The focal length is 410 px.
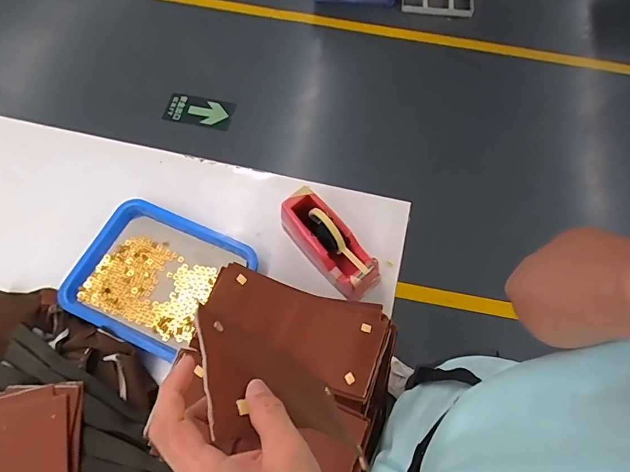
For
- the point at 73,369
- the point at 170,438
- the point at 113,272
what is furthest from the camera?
the point at 113,272

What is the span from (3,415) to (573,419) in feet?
2.342

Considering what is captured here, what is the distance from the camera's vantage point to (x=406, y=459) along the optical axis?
18.15 inches

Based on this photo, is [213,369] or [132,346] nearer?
[213,369]

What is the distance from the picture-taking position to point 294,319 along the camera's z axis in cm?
59.7

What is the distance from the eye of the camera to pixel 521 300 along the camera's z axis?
307 millimetres

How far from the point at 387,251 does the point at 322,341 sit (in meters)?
0.329

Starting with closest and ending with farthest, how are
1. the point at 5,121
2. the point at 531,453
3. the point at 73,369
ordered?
the point at 531,453 → the point at 73,369 → the point at 5,121

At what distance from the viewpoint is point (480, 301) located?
1.357 m

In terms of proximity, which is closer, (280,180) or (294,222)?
(294,222)

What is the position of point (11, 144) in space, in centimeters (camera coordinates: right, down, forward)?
(-58.3, -17.6, 82.0)

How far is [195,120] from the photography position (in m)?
1.681

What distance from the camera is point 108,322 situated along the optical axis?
68.0 cm

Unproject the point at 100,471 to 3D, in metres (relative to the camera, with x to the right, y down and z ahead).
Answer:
(-0.305, 0.337, 0.600)

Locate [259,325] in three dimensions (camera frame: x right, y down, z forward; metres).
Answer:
(-0.078, 0.128, 0.585)

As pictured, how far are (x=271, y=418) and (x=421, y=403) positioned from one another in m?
0.321

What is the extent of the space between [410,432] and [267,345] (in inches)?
8.59

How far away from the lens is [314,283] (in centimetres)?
72.2

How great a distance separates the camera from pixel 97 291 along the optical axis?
715mm

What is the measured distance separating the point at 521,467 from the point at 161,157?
29.66 inches

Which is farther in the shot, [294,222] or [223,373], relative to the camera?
[294,222]

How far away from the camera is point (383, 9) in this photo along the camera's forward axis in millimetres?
1807

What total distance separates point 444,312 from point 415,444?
0.999m
